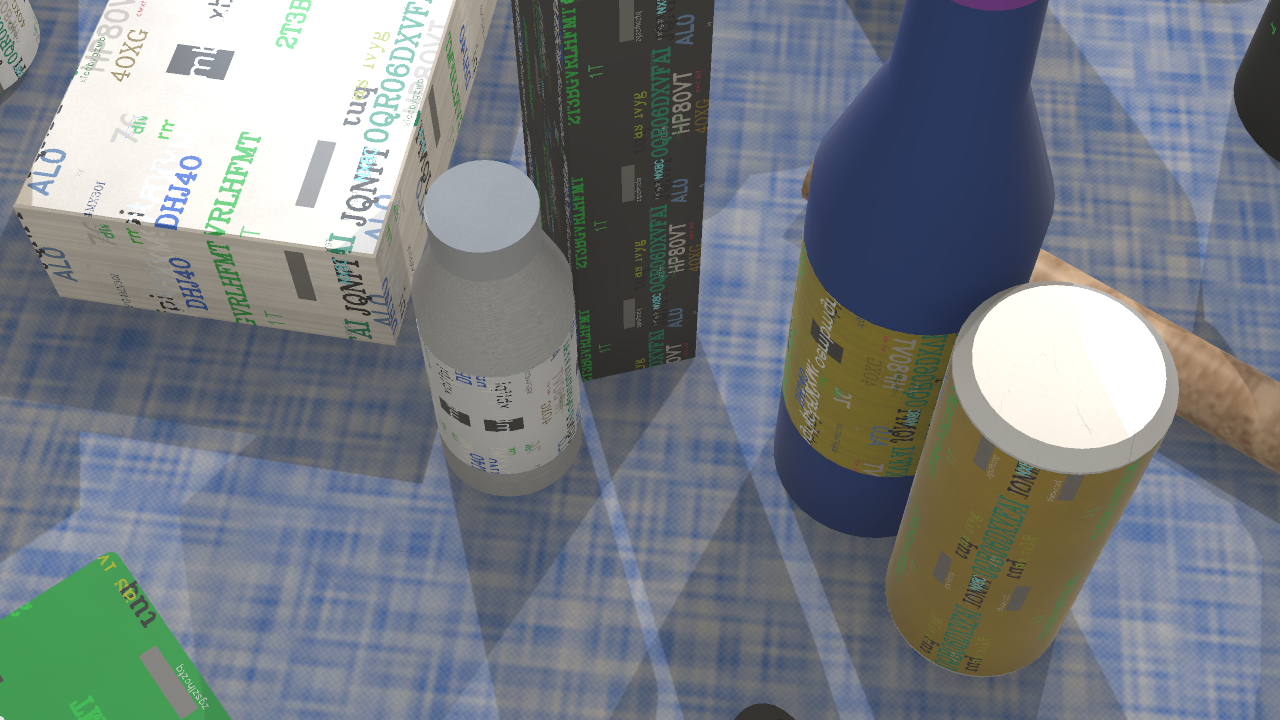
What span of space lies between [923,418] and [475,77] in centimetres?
24.3

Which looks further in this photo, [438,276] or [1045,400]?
[438,276]

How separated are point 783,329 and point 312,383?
6.13 inches

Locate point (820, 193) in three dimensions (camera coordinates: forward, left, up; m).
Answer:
(0.407, -0.044, 0.041)

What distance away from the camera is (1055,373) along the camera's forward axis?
388 millimetres

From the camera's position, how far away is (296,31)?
1.824 ft

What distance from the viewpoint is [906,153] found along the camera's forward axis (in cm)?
37.9

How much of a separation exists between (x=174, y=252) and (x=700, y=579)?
0.194m

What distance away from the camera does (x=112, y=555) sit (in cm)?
51.0

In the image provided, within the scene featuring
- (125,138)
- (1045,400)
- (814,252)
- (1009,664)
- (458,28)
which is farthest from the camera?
(458,28)

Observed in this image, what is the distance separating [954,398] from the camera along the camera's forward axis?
0.393 meters

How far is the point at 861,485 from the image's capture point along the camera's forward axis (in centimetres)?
48.7

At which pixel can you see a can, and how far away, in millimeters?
[1026,472], 384 millimeters

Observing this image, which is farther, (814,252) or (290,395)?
(290,395)

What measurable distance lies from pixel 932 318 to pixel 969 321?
13 millimetres

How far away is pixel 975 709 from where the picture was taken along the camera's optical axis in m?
0.485

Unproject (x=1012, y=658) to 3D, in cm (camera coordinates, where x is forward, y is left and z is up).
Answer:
(47.5, -10.6, -8.5)

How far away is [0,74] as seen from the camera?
0.596m
